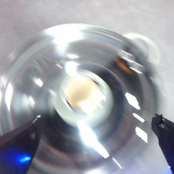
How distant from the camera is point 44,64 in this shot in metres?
0.270

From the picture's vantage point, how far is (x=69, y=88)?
186 millimetres

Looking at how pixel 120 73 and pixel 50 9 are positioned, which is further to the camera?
pixel 50 9

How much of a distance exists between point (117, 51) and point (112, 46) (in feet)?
0.038

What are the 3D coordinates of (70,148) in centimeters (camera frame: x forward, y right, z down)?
(8.3, -0.8, 3.0)

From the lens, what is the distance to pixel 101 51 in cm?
26.9

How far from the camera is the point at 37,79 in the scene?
28.1cm

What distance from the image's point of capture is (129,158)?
0.235 ft

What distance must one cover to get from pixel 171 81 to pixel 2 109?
363 millimetres

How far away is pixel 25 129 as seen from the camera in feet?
0.290

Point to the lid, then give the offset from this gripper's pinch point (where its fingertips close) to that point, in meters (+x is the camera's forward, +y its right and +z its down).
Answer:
[24, 91], offset (0.136, -0.108, -0.020)

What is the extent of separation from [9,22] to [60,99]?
31.9cm

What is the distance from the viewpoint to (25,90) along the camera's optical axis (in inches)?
10.66

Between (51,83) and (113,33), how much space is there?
0.140 m

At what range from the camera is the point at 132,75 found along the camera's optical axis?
269 mm

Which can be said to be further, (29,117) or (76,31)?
(29,117)

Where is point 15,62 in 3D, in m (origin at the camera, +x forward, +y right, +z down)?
(0.243, -0.101, -0.035)

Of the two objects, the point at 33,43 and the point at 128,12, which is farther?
the point at 128,12
